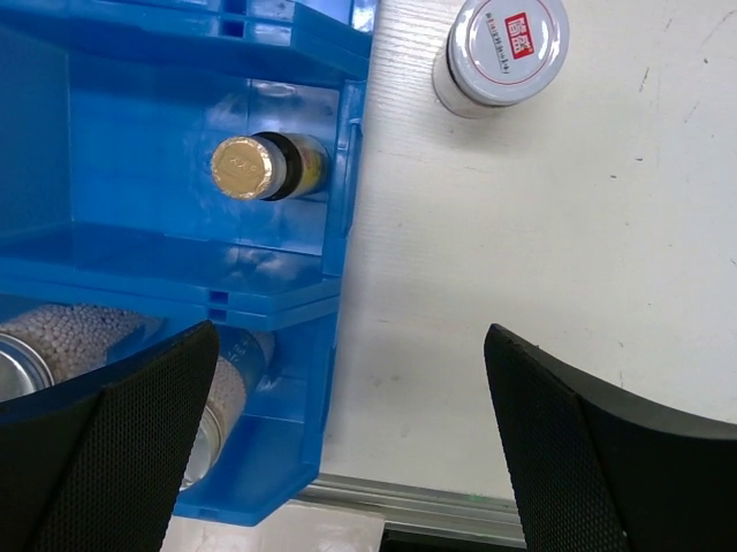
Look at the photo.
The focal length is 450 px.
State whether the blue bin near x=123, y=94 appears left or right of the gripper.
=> left
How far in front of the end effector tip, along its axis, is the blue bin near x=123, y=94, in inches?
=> 9.3
